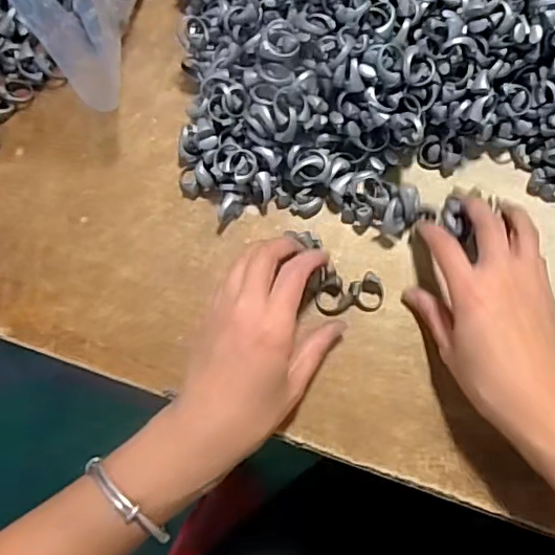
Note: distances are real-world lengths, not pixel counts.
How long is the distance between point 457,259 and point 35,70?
1.111 ft

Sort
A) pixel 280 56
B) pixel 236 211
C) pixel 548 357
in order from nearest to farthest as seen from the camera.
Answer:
1. pixel 548 357
2. pixel 280 56
3. pixel 236 211

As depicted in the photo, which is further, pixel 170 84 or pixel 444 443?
pixel 170 84

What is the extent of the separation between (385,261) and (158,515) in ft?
0.682

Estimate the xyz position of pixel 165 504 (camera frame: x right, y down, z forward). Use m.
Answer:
(-0.059, 0.120, 0.347)

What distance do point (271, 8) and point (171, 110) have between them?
0.353ft

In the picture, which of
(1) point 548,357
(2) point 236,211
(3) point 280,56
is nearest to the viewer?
(1) point 548,357

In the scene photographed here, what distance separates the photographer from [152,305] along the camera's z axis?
41.7 centimetres

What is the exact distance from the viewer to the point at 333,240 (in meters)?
0.418

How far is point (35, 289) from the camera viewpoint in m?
0.421

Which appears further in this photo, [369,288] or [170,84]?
[170,84]

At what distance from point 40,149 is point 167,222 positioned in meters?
0.114

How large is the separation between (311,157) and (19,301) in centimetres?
22.0

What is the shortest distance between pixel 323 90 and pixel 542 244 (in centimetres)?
19.0

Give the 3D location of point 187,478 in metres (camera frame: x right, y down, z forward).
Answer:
(-0.048, 0.106, 0.346)

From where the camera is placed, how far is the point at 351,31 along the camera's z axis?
1.228ft

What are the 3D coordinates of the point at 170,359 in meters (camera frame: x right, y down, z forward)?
(-0.070, 0.051, 0.407)

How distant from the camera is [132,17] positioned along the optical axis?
466mm

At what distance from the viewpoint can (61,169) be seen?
0.441m

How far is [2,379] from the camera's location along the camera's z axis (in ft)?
4.222

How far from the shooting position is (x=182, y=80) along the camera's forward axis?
1.482ft

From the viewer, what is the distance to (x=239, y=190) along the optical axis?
1.347ft
